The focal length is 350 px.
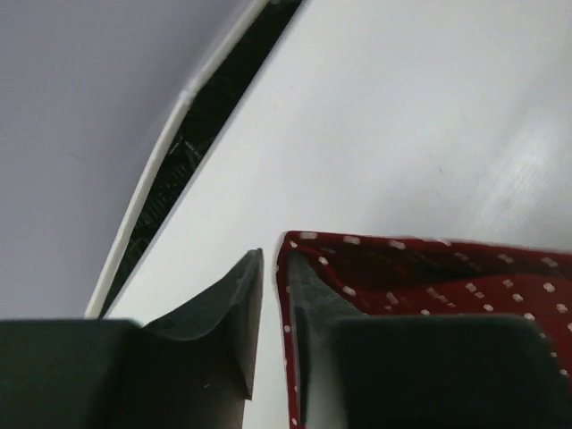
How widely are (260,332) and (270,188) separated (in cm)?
12.8

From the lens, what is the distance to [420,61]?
11.25 inches

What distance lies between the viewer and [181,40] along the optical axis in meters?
0.344

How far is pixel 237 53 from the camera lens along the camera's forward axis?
0.382 m

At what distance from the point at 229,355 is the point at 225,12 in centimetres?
39.2

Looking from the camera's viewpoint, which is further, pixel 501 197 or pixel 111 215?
pixel 111 215

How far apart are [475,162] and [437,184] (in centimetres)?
3.1

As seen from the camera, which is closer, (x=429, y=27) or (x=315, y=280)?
(x=315, y=280)

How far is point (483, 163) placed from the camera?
0.830 feet

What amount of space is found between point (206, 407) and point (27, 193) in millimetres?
315

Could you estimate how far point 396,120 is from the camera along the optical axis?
28.5 cm

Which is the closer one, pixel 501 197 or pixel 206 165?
pixel 501 197

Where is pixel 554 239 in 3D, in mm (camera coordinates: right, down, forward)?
(175, 13, 228)

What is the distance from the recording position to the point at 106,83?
0.304m

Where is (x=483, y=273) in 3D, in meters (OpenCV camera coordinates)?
(0.113, 0.031, 0.200)

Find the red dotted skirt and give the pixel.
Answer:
(447,277)

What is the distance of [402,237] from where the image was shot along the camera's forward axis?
10.48 inches

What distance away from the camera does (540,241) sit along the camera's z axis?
0.231 metres
